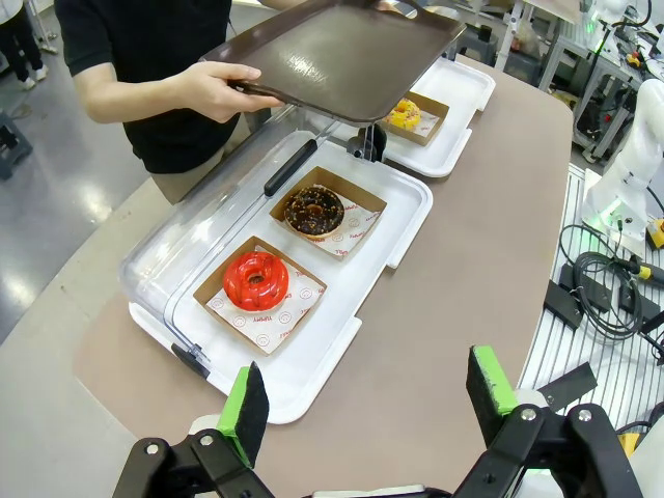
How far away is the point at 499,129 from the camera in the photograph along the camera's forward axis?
770mm

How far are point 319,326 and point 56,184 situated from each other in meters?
2.141

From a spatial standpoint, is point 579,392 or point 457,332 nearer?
point 457,332

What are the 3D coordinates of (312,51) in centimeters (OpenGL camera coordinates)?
(-2.6, 30.4, -50.9)

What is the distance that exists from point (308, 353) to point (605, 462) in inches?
17.48

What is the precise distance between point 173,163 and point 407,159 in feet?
1.673

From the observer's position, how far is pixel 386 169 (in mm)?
645

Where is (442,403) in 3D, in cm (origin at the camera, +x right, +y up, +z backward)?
(15.2, -20.2, -46.8)

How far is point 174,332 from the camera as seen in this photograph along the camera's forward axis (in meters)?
0.360

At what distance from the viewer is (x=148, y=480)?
0.074 metres

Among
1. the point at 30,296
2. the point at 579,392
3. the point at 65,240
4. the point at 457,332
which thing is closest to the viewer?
the point at 457,332

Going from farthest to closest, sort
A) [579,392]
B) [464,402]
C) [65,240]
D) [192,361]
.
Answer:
[65,240], [579,392], [464,402], [192,361]

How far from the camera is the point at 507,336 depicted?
51.9 centimetres

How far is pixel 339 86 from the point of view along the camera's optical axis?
45.1 cm

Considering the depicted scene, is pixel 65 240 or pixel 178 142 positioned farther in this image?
pixel 65 240

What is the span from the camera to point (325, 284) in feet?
1.736

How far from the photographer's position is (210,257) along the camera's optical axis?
0.370 metres

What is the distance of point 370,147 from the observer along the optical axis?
2.033ft

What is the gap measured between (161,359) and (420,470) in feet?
1.258

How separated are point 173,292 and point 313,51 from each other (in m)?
0.398

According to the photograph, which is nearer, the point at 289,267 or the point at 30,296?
the point at 289,267

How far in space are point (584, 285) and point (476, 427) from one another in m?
0.489

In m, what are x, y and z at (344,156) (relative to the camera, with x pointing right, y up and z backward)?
(0.027, 0.176, -0.663)
